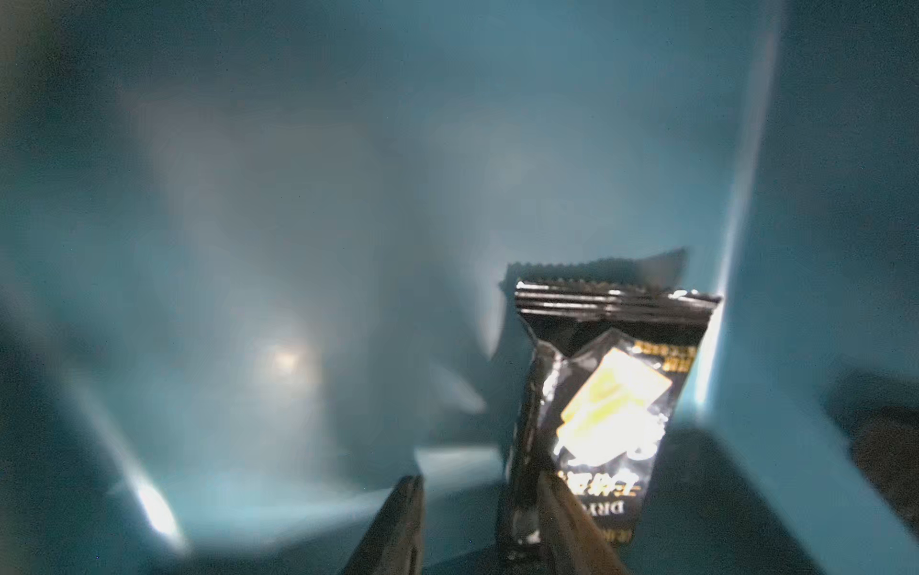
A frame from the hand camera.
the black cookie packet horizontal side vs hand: right
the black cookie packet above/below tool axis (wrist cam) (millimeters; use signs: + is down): -40
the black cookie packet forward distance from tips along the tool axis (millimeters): 12
